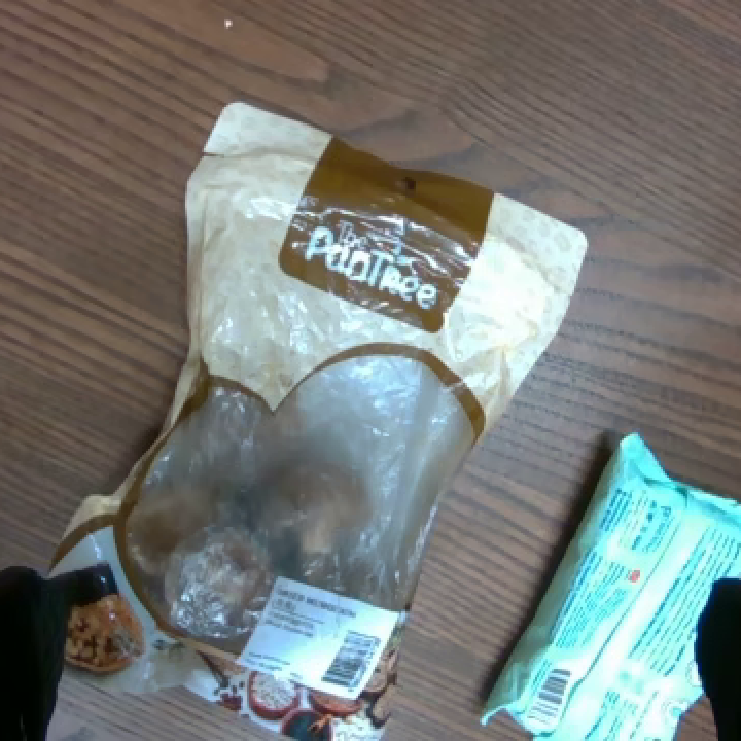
Prompt: Would an arrow drawn from the gripper pointing away from the teal packet at [600, 682] aim to the left or right?
[A] left
[B] right
Response: A

Prompt: When the gripper slides sideways to push the teal packet at [600, 682], which side of the gripper trails, left or right, from the camera's view?
[A] right
[B] left
Response: B

